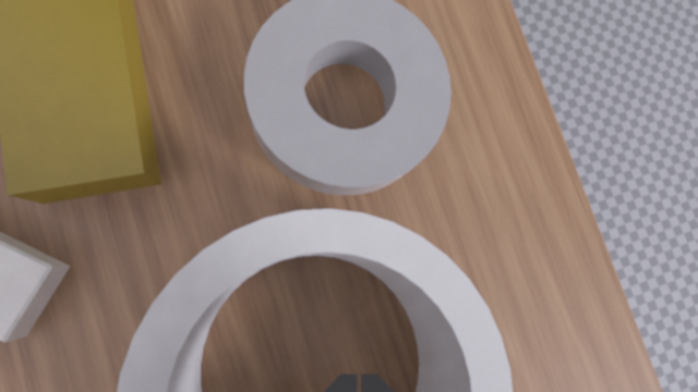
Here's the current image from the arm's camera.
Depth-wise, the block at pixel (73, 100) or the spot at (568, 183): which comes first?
The nearer one is the block at pixel (73, 100).
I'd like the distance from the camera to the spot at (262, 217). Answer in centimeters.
It's 16.5 cm away.
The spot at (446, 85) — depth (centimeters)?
16.2 cm.
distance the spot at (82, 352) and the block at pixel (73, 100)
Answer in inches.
Roughly 3.2 in.
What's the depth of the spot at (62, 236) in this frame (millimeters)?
Roughly 155 mm.
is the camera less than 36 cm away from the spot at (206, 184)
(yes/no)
Yes
